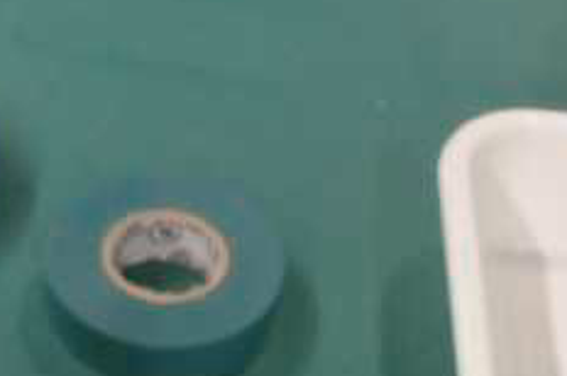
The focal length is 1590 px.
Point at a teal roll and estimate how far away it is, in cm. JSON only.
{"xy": [162, 267], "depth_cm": 47.8}
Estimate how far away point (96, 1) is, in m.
0.561
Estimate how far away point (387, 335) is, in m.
0.479
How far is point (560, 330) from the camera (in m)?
0.489
